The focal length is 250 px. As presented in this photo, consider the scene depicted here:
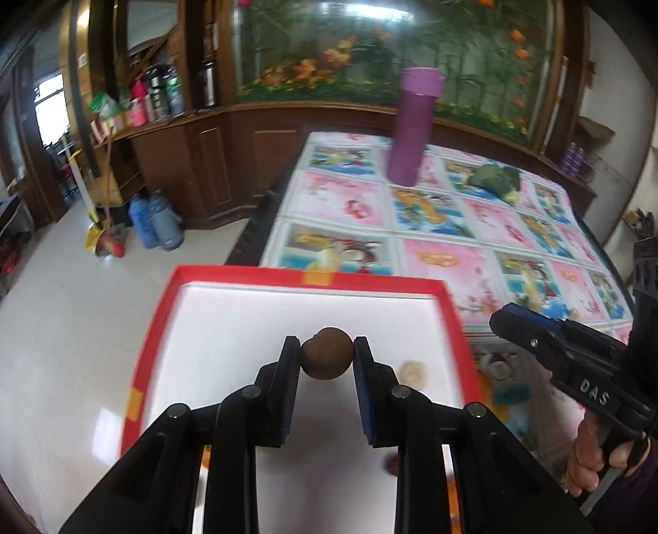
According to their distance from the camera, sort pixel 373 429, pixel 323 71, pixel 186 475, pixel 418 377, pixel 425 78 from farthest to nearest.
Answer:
pixel 323 71 > pixel 425 78 > pixel 418 377 > pixel 373 429 > pixel 186 475

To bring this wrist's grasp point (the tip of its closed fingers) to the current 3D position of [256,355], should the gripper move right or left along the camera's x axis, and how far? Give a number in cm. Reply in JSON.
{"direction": "left", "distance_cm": 5.6}

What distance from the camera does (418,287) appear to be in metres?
0.234

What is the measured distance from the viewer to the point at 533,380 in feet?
0.607

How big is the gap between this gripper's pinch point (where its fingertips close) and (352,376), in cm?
7.4

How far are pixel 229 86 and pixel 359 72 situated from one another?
0.672 metres

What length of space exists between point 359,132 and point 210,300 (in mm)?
1194

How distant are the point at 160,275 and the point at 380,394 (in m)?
1.523

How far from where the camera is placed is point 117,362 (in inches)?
34.50

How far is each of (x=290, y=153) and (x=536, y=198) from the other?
115.5 cm

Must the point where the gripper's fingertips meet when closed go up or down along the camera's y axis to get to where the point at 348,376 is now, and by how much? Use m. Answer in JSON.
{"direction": "down", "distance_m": 0.042}

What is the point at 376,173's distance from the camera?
44.5cm

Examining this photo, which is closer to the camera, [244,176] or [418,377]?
[418,377]

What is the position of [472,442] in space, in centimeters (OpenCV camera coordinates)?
(4.0, 4.5, 5.0)

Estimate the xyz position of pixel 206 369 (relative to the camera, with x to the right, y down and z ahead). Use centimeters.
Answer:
(-9.6, 7.2, 17.7)

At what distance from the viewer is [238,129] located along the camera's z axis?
1126 millimetres

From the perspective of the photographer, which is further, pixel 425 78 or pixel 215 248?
pixel 215 248

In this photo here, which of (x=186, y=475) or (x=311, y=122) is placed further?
(x=311, y=122)

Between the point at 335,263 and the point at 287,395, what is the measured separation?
210mm

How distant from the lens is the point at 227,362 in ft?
0.603

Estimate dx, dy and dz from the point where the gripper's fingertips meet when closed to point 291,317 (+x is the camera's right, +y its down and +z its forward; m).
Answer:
(-0.030, -0.001, 0.088)

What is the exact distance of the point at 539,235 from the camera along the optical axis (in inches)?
14.32

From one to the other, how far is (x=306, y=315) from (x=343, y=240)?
0.400 feet

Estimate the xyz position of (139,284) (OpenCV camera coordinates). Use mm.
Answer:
(-1093, 36, 1189)

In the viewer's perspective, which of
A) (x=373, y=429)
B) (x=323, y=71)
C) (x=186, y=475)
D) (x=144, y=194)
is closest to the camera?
(x=186, y=475)

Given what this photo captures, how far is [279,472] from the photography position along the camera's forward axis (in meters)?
0.133

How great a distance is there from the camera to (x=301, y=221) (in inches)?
12.48
